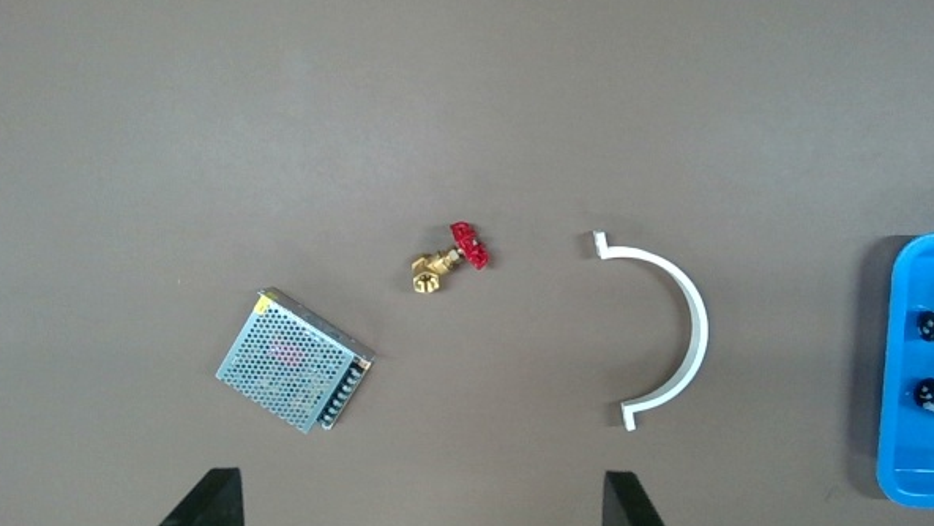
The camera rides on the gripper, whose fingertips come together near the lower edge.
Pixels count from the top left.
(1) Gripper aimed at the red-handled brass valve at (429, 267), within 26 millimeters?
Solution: no
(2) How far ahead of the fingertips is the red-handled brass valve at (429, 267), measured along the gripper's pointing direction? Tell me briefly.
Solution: 430 millimeters forward.
